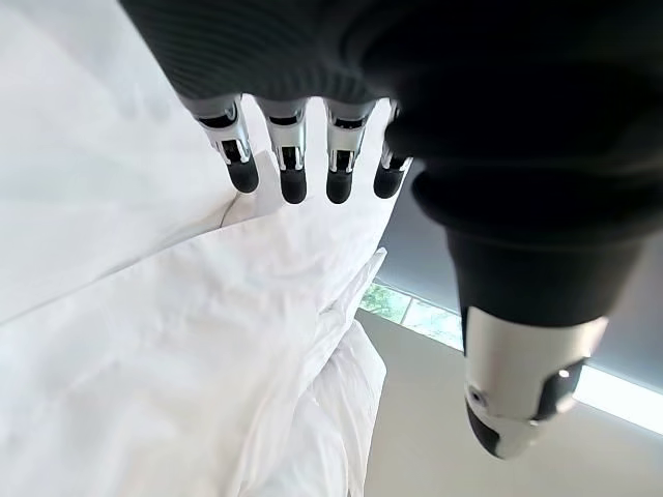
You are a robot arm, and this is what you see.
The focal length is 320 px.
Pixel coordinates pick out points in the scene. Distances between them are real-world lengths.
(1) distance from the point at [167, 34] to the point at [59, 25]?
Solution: They're about 0.036 m apart.
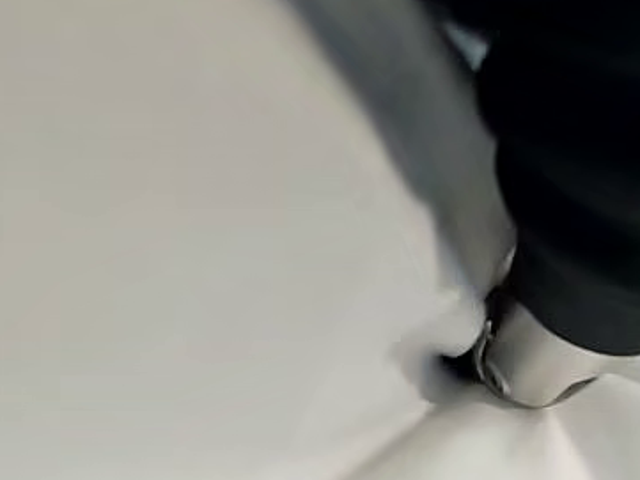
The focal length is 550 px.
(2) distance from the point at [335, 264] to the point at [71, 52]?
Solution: They're about 0.038 m apart.
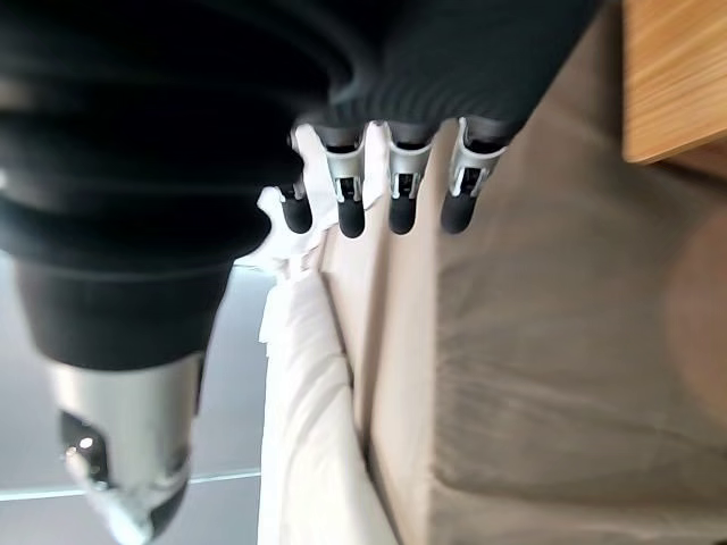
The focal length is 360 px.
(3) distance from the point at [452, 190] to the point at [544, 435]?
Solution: They're about 0.306 m apart.
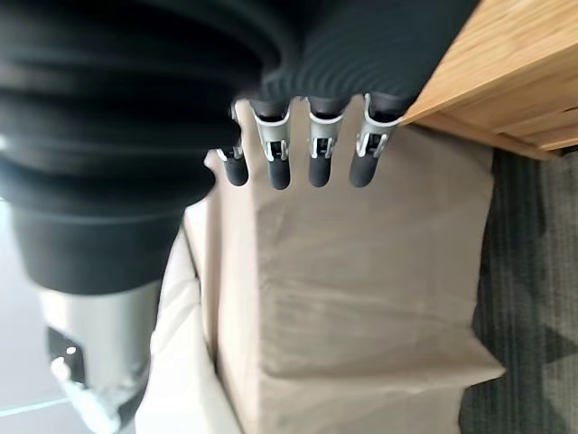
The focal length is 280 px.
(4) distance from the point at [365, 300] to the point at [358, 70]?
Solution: They're about 0.350 m apart.
